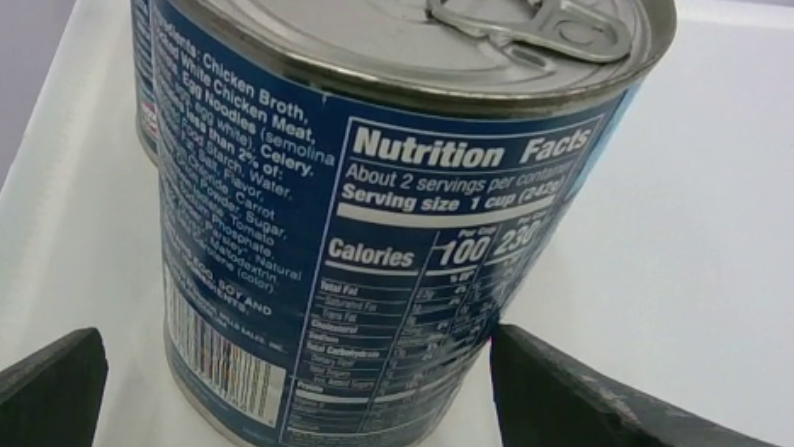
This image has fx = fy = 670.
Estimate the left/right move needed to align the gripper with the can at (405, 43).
0.016 m to the right
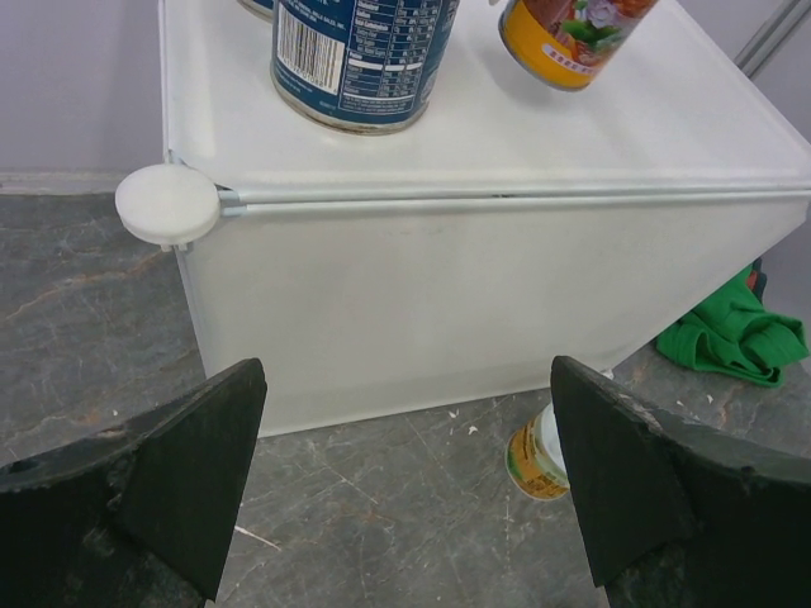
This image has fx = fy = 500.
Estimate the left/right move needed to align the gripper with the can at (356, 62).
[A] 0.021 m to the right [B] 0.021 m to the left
B
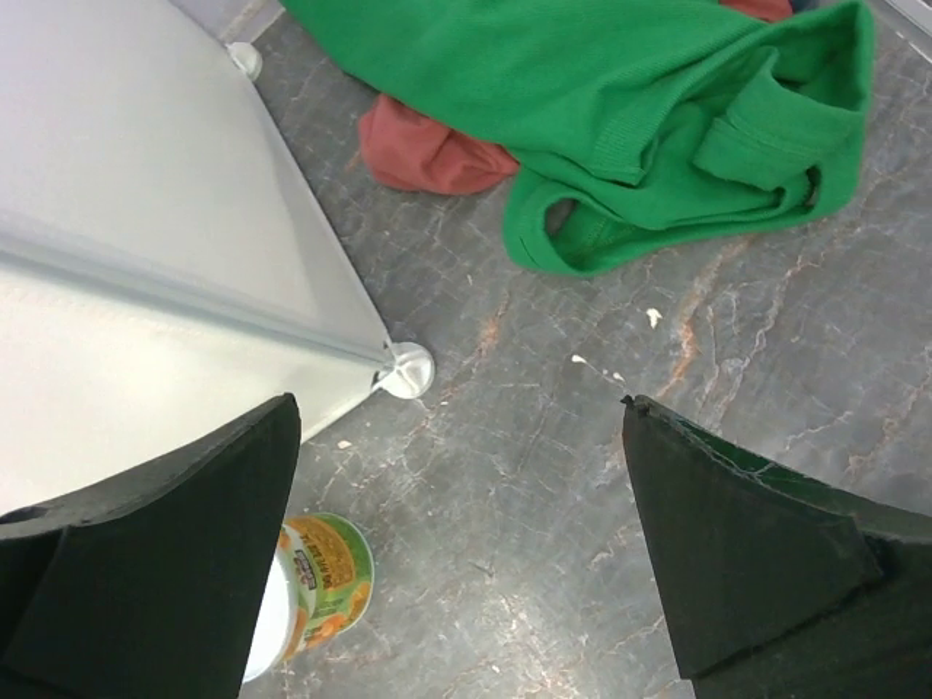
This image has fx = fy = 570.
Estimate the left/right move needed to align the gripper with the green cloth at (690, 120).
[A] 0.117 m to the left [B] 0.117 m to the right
B
